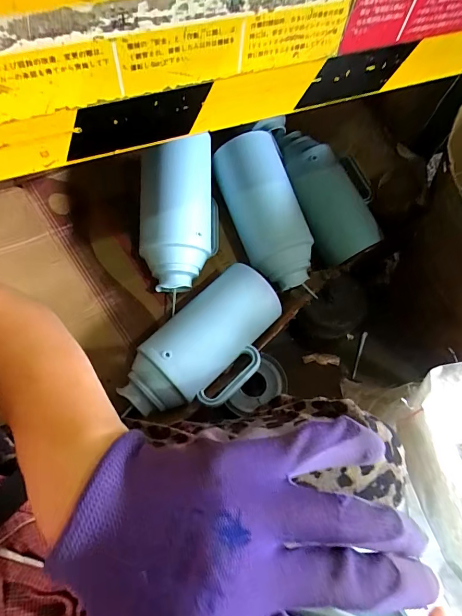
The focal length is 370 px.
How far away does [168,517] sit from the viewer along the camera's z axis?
6.13 inches

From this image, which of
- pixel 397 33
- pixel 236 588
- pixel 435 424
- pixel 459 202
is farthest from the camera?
pixel 459 202

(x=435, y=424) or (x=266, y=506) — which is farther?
(x=435, y=424)

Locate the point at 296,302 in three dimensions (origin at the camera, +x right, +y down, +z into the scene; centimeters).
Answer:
(14.2, -1.2, 81.2)

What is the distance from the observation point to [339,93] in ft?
1.265

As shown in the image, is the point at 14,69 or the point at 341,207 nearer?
the point at 14,69

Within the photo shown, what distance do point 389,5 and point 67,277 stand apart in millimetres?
699

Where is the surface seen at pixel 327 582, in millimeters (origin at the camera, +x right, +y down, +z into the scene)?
(38, 109, 148)

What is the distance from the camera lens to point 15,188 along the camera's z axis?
31.03 inches

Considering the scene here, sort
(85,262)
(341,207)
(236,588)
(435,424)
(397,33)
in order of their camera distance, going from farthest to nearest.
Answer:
(341,207), (85,262), (435,424), (397,33), (236,588)

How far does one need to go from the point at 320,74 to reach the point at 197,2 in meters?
0.146

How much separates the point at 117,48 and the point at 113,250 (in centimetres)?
60.6

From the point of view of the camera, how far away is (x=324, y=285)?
855 mm

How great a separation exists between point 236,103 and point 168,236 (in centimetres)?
40.6

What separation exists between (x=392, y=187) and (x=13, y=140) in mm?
806

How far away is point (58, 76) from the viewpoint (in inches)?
10.36

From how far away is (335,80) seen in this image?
1.208 feet

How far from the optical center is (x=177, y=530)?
15.1 centimetres

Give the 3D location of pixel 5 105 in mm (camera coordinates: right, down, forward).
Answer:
(-159, -143, 263)

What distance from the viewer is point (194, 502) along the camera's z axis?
0.158 meters

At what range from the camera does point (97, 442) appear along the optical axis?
0.191 m

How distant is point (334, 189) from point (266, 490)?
0.838 m
